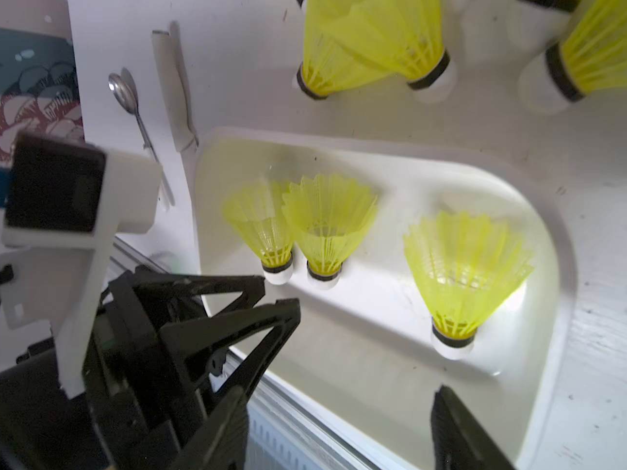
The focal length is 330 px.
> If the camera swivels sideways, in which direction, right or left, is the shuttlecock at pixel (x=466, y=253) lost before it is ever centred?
left
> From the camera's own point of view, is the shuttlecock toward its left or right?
right
